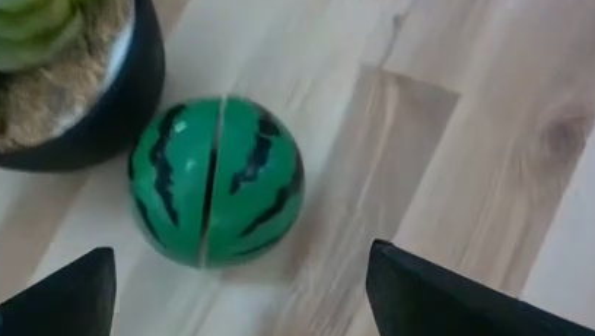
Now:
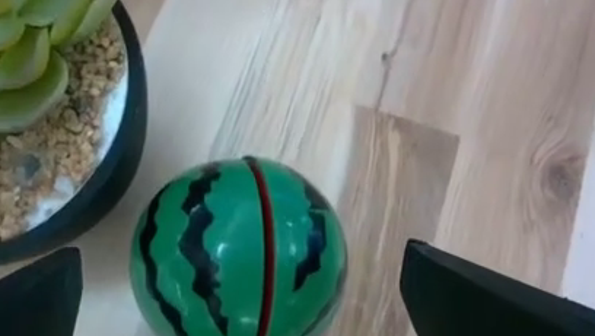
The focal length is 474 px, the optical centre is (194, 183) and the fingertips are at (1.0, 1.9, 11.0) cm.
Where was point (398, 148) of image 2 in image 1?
[396, 103]
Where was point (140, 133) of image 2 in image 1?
[143, 73]
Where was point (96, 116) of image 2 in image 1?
[104, 56]
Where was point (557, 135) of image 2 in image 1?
[567, 96]
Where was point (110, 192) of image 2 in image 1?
[118, 120]
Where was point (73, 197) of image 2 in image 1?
[83, 118]
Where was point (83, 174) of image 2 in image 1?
[91, 100]
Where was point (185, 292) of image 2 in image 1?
[150, 191]
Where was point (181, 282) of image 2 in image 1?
[147, 183]
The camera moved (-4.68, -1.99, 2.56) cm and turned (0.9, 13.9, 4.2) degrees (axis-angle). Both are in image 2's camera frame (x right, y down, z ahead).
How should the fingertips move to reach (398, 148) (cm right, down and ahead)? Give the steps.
Match in image 1: (396, 103)
Lens distortion: small
With the camera's turn undone = (396, 103) rotated by (-0.9, -13.9, -4.2) degrees = (265, 106)
Shift in x = 265 - 398 = -133 px
Pixels from centre = 265 - 194 = 71 px
Depth = (focal length * move right - pixels from centre * move ahead) / shift = (474 * (-4.68) - 71 * 2.56) / (-133) = (-2218.32 - 181.76) / (-133) = -2400.08 / (-133) = 18.0 cm
Right of the camera = (x - centre x) * depth / focal length = (398 - 194) * 18.0 / 474 = 7.7 cm
Down from the camera = (y - centre y) * depth / focal length = (148 - 183) * 18.0 / 474 = -1.3 cm
From the fingertips = (right, down, depth) - fingertips = (7.7, -1.3, 18.0) - (1.0, 1.9, 11.0) = (6.7, -3.2, 7.0) cm
Between the fingers? no
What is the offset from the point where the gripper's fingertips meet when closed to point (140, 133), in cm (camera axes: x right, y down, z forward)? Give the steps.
Match in image 1: (143, 73)
Lens distortion: small
With the camera's turn undone = (143, 73) rotated by (-0.9, -13.9, -4.2) degrees = (13, 83)
Shift in x = 13 - 140 = -127 px
Pixels from centre = 13 - 194 = -181 px
Depth = (focal length * move right - pixels from centre * move ahead) / shift = (474 * (-4.68) - (-181) * 2.56) / (-127) = (-2218.32 - (-463.36)) / (-127) = -1754.96 / (-127) = 13.8 cm
Right of the camera = (x - centre x) * depth / focal length = (140 - 194) * 13.8 / 474 = -1.6 cm
Down from the camera = (y - centre y) * depth / focal length = (133 - 183) * 13.8 / 474 = -1.5 cm
From the fingertips = (right, down, depth) - fingertips = (-1.6, -1.5, 13.8) - (1.0, 1.9, 11.0) = (-2.6, -3.4, 2.8) cm
Between the fingers? no
